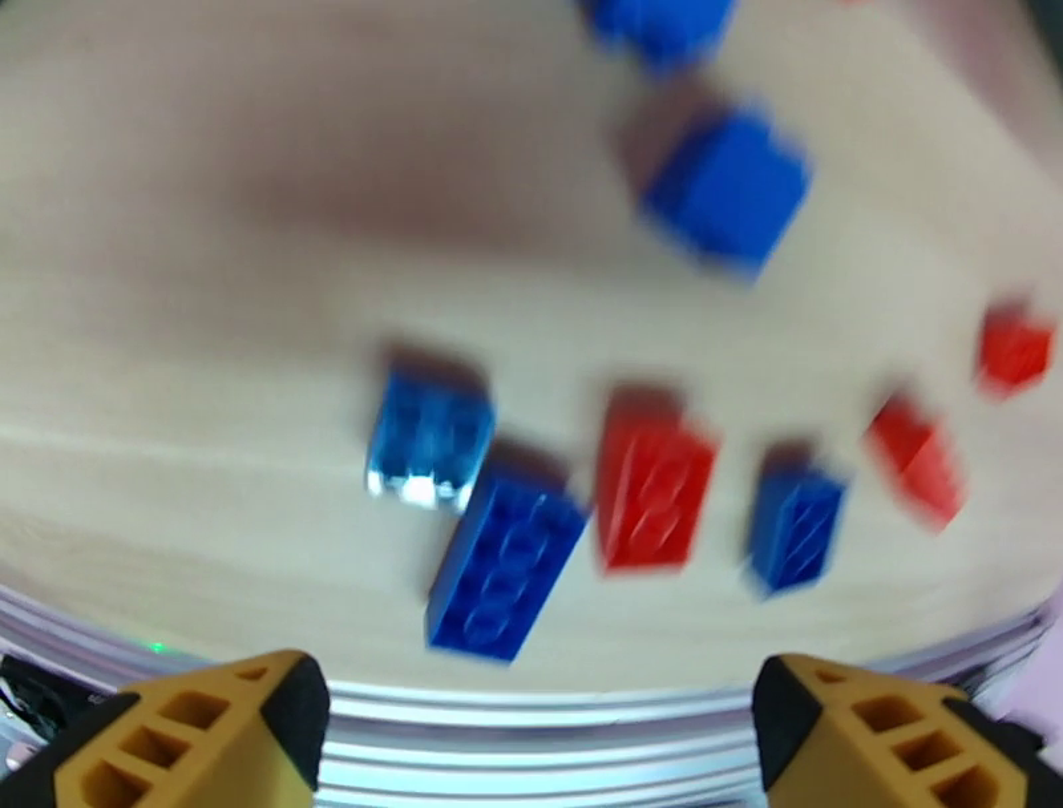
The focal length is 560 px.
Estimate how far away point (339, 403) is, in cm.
16.3
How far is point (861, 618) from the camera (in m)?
0.259
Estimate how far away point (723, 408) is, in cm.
19.1
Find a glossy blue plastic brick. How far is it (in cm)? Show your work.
Position in the image: (518, 534)
Edge pixels: (449, 546), (549, 592)
Apparent size = √((549 - 449)² + (592 - 546)²) = 110 px
True size ≈ 3.6 cm
Distance from the camera = focal length × true size / apparent size = 560 × 3.6 / 110 = 18.3 cm
